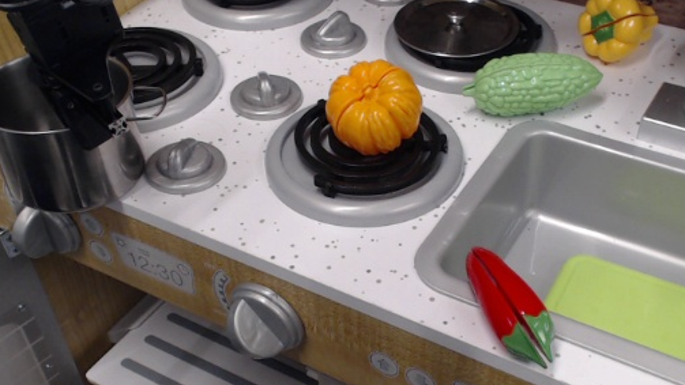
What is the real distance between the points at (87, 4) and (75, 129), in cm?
7.4
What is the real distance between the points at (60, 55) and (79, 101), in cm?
2.7
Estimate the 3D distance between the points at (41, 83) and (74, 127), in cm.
3.1
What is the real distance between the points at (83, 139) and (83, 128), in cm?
0.9
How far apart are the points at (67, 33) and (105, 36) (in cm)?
2.2
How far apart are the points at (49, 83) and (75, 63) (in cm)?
3.5
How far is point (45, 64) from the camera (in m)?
0.441
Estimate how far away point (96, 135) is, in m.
0.493
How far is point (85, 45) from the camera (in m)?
0.448
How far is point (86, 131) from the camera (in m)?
0.486
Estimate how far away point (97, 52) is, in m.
0.451
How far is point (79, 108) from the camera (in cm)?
46.1
